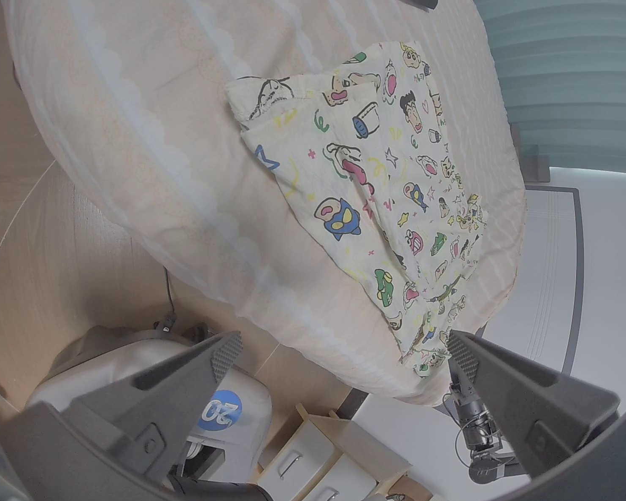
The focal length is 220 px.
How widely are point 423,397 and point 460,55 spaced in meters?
0.967

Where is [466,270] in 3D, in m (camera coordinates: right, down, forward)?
(0.374, 0.057, 0.460)

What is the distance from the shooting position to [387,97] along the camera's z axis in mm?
218

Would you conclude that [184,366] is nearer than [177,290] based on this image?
Yes

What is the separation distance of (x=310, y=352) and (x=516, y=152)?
1.697 meters

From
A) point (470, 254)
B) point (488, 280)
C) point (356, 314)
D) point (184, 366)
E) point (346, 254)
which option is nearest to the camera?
point (184, 366)

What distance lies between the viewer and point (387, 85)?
212mm

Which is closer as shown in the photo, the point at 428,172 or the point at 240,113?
the point at 240,113

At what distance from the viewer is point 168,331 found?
1.338ft

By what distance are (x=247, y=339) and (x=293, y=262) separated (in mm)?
575

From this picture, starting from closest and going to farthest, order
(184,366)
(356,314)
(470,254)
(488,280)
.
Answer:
(184,366)
(356,314)
(470,254)
(488,280)

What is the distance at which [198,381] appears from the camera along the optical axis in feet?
0.224

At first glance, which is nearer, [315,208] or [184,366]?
[184,366]

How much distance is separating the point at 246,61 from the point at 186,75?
1.87 inches

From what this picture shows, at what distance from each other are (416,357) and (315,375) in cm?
61.2

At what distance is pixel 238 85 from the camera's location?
0.112 metres

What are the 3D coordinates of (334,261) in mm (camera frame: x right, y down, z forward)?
(21, 11, 216)

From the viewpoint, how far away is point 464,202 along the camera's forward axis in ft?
1.265

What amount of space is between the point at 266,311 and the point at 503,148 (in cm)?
112.9

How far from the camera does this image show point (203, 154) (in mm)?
135

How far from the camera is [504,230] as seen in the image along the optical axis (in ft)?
1.974

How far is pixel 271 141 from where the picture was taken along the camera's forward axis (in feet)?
0.440

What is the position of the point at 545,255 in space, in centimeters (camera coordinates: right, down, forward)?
(118.7, 5.6, 75.3)
